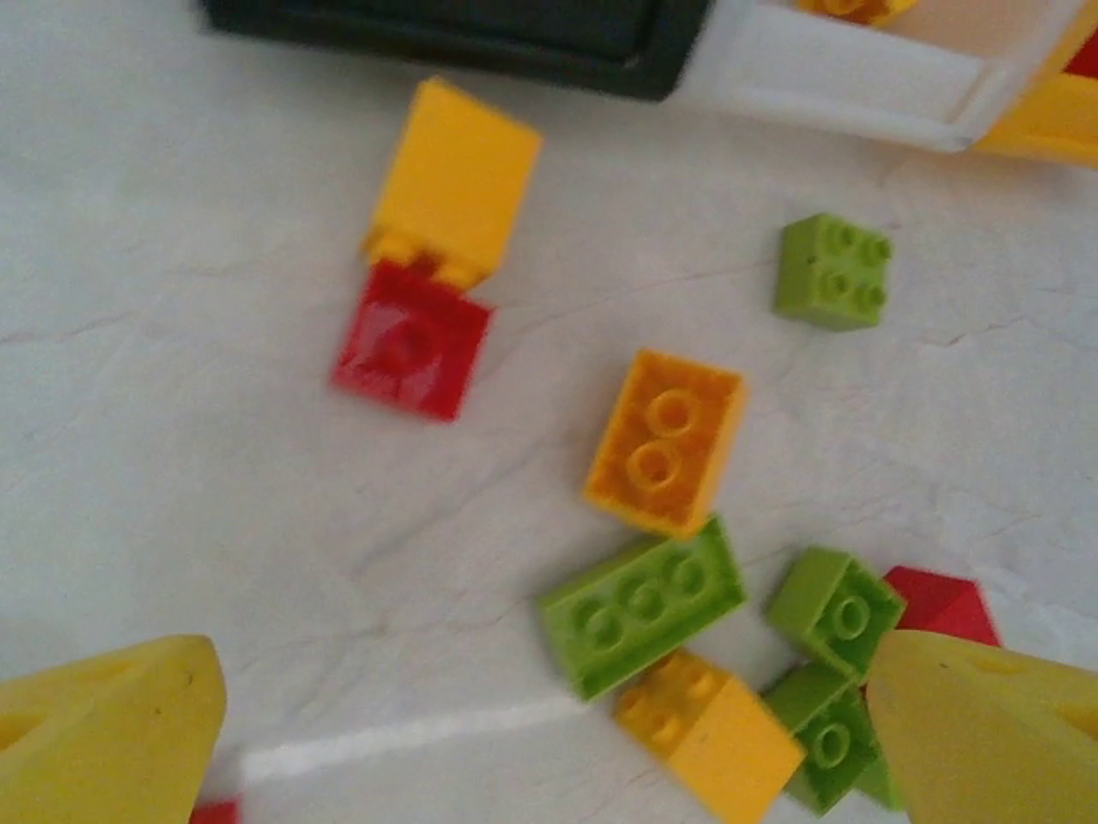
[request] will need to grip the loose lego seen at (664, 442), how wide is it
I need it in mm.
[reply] It measures about 35 mm.
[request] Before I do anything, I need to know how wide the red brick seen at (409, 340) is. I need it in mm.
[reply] Just about 32 mm.
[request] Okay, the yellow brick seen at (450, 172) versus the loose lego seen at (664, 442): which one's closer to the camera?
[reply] The yellow brick, it seems.
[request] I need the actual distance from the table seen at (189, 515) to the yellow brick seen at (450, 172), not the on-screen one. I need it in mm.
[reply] 106 mm
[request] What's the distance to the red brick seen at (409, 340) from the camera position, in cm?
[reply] Maybe 16.5 cm.
